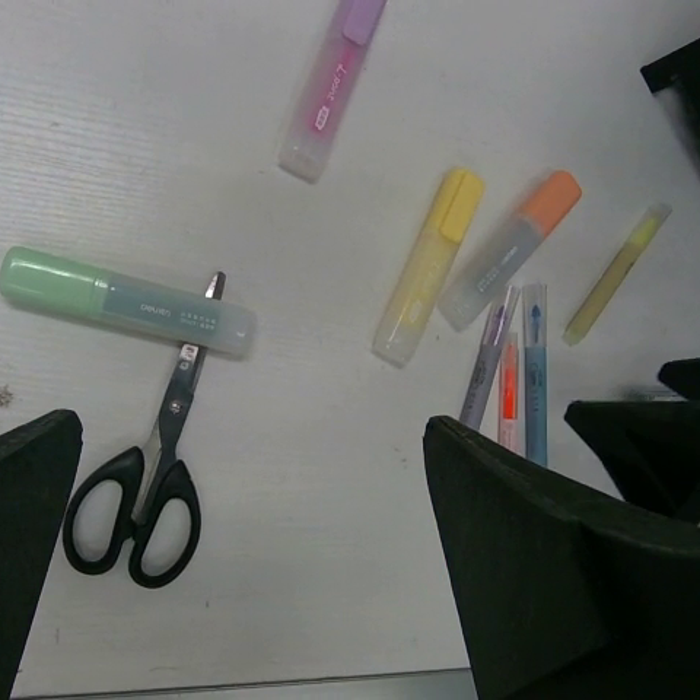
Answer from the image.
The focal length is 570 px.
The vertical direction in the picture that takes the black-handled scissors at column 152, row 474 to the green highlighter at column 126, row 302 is up.
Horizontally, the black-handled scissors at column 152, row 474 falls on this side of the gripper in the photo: left
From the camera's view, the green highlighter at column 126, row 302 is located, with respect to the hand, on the left.
